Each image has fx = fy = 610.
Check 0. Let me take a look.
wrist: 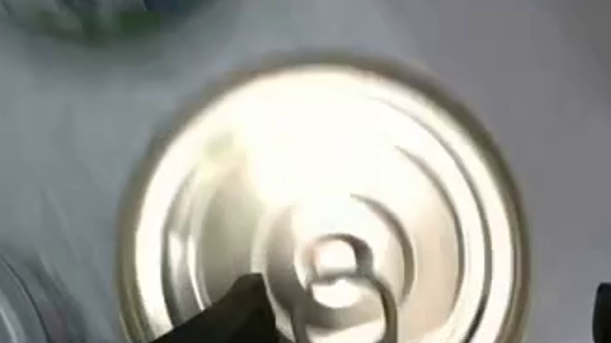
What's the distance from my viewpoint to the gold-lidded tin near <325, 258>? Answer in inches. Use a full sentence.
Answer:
The gold-lidded tin near <325, 258> lies at roughly 4.9 in from the camera.
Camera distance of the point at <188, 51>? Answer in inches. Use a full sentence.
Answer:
In this image, the depth of the point at <188, 51> is roughly 7.2 in.
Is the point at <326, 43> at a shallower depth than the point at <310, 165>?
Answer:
No.
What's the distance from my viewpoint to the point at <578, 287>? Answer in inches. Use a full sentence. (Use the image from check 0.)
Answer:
The distance from the camera to the point at <578, 287> is 6.7 in.
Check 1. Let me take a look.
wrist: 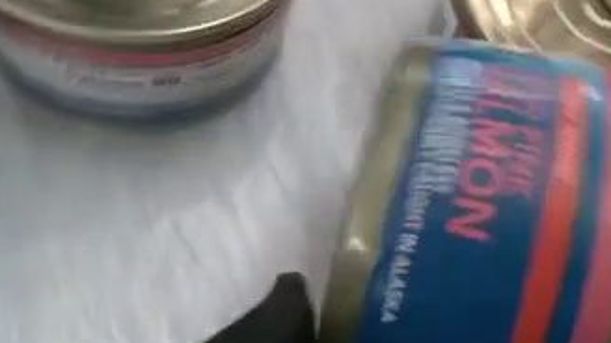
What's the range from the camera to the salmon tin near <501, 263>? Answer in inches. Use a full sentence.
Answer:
The camera sees the salmon tin near <501, 263> at a depth of 3.1 in.
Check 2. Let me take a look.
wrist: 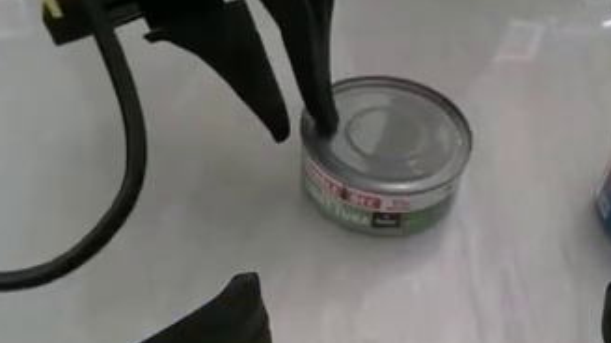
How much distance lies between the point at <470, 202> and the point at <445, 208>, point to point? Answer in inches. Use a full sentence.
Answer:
The actual distance between the point at <470, 202> and the point at <445, 208> is close to 0.9 in.
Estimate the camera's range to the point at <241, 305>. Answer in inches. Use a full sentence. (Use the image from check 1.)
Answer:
The z-distance from the camera to the point at <241, 305> is 6.0 in.
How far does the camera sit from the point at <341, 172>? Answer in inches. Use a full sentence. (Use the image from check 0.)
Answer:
The point at <341, 172> has a depth from the camera of 5.1 in.
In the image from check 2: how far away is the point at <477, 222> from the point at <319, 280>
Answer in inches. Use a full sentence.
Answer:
The straight-line distance between the point at <319, 280> and the point at <477, 222> is 3.5 in.
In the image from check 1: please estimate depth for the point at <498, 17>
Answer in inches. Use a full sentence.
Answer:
Measured from the camera, the point at <498, 17> is 5.8 in away.
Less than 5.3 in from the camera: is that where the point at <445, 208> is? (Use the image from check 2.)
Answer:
No.
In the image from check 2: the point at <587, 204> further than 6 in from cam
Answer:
Yes.
